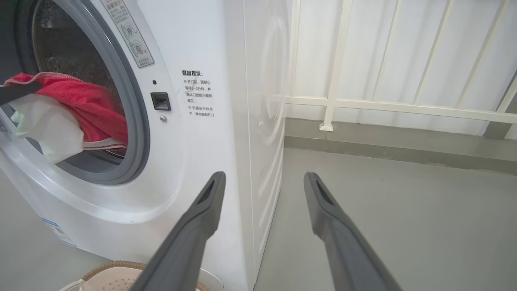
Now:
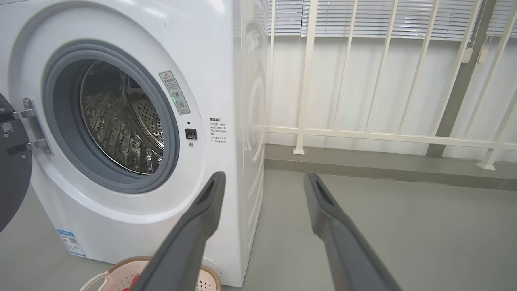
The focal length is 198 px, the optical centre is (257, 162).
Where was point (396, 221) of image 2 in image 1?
[448, 220]
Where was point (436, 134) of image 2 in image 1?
[506, 110]
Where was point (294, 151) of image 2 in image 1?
[321, 127]
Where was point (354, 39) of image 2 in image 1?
out of view
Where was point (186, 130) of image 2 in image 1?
[153, 95]
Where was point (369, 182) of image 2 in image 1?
[412, 168]
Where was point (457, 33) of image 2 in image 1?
out of view
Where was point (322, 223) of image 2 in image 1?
on the gripper
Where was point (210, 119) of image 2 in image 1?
[183, 73]
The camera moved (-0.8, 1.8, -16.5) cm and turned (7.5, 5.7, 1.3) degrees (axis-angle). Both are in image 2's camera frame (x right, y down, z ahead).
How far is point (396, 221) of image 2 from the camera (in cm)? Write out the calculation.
Match in image 1: (448, 220)
Lens distortion: too large to triangulate
Estimated depth ≈ 86.4 cm
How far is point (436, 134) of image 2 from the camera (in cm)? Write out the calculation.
Match in image 1: (506, 110)
Lens distortion: too large to triangulate
Estimated depth ≈ 119.9 cm
